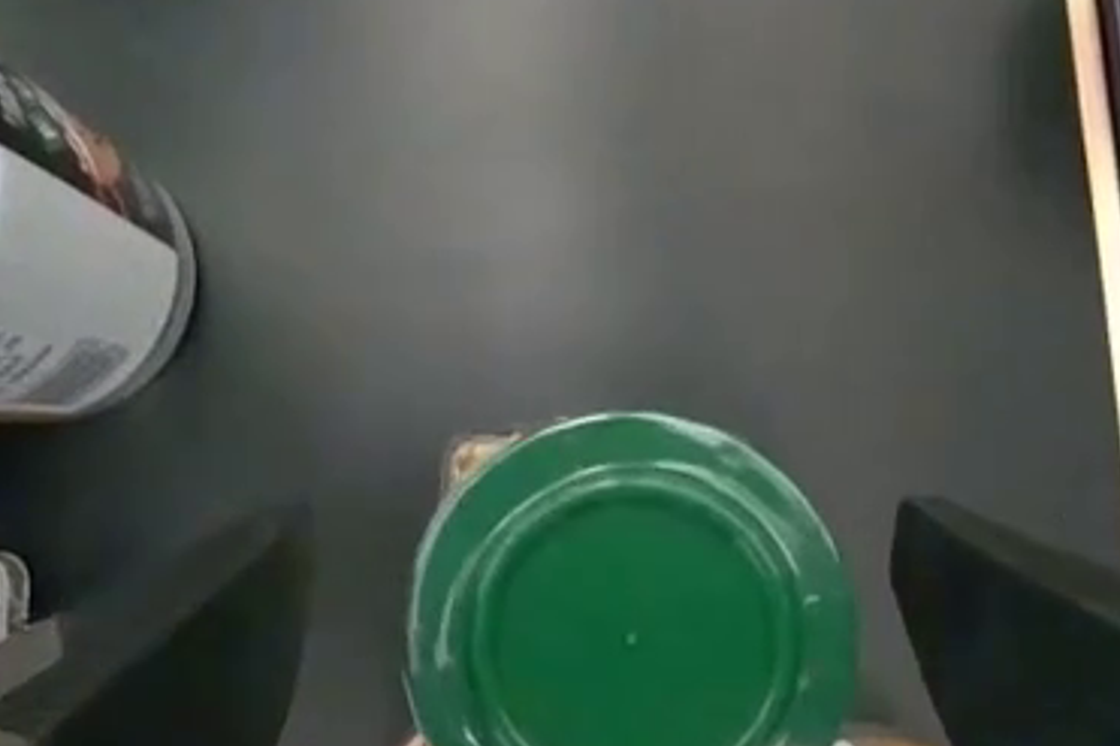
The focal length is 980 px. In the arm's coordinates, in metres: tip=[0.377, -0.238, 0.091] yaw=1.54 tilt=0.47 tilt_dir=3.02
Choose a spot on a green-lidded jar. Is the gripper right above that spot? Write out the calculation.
Green-lidded jar: pixel (632, 635)
Spot straight below the gripper: (609, 536)
Gap right in the picture ~ 0.000 m
Gap up in the picture ~ -0.008 m
Picture right, in the arm's axes = (cos(yaw), sin(yaw)) = (cos(1.54), sin(1.54)) = (0.031, 1.000)
Picture up, in the arm's axes = (-sin(yaw), cos(yaw)) = (-1.000, 0.031)
Move = gap right * picture right + gap up * picture up = 0.000 * (0.031, 1.000) + (-0.008) * (-1.000, 0.031) = (0.008, 0.000) m
Target = tip + move = (0.377, -0.238) + (0.008, 0.000) = (0.385, -0.238) m
Length of the move = sqrt(0.008**2 + 0.000**2) = 0.008 m
Lined up (within 0.02 m)? 0.008 < 0.02, so yes
